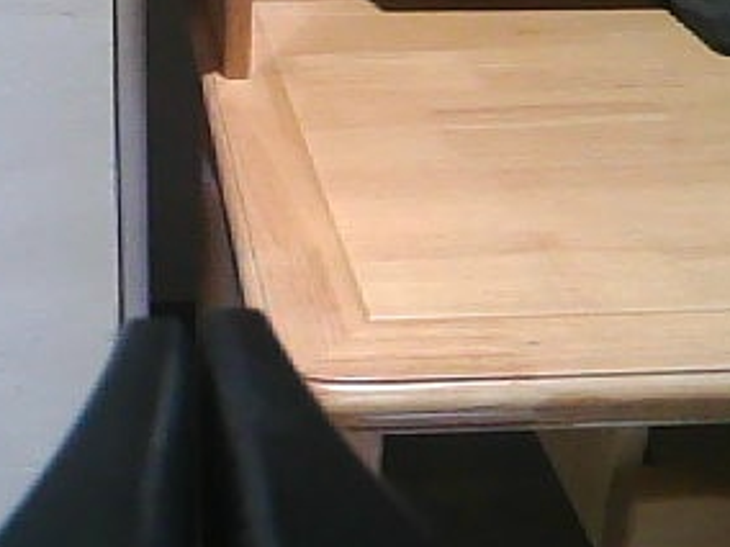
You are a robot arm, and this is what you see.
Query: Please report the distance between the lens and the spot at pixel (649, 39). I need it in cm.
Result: Around 84.4 centimeters.
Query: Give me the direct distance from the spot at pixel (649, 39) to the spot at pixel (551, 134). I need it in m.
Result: Around 0.177 meters.
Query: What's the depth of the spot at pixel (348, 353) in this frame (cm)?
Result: The camera is 51.8 centimeters from the spot at pixel (348, 353).
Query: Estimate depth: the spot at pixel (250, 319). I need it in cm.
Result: That's 11.8 centimeters.
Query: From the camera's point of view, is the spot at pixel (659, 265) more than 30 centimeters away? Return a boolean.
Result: true
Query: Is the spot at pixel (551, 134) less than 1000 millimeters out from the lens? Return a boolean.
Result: true
